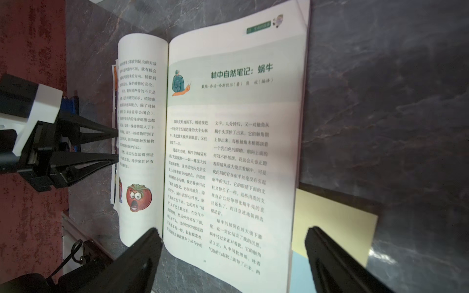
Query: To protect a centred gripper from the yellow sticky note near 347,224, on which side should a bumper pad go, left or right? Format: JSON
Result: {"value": "right"}
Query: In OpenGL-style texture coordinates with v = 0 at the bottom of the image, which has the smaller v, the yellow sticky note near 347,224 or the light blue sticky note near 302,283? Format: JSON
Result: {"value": "the light blue sticky note"}
